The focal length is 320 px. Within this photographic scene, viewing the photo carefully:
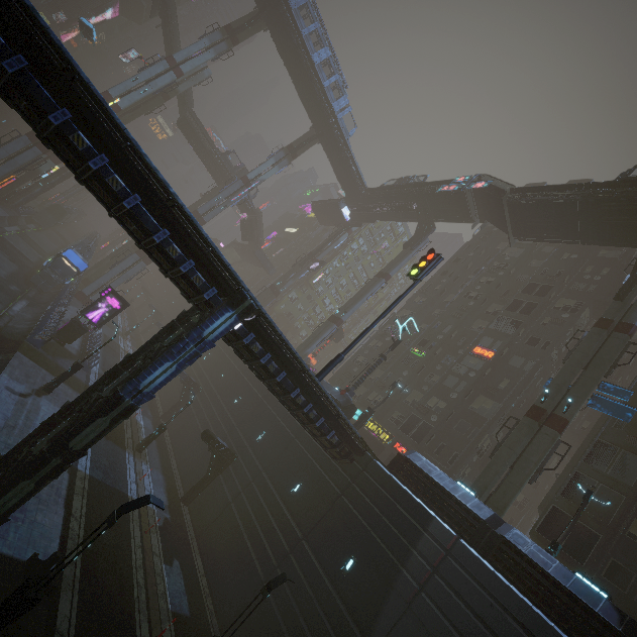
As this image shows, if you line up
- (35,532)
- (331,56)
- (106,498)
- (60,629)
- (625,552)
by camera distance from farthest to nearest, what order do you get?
(331,56) → (625,552) → (106,498) → (35,532) → (60,629)

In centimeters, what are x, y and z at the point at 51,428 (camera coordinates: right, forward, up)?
(-1108, 1343, -459)

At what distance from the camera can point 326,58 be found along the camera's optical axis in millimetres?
45097

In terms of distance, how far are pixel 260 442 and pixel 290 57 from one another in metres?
48.5

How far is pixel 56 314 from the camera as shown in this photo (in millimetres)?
29637

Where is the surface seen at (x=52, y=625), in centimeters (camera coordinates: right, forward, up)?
(-869, 1054, -1006)

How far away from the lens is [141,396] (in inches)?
491

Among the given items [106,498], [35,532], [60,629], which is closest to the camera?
[60,629]

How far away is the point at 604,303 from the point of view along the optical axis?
1294 inches

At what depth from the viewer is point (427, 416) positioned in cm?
3101

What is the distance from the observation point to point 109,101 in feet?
125

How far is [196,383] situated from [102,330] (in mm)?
15836

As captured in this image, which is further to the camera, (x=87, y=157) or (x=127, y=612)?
(x=127, y=612)

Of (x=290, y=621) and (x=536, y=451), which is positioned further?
(x=536, y=451)

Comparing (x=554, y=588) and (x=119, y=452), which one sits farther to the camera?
(x=119, y=452)

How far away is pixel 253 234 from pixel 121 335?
30.0m

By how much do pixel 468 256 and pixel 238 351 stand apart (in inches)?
1627

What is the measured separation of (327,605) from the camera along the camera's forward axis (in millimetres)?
15310

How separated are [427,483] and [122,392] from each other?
51.7 ft

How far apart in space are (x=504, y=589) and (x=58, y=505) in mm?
19281

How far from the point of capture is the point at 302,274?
56.9 meters

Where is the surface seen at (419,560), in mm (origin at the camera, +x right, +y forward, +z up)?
(4670, 14870, -11212)

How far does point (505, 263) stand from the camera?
136ft
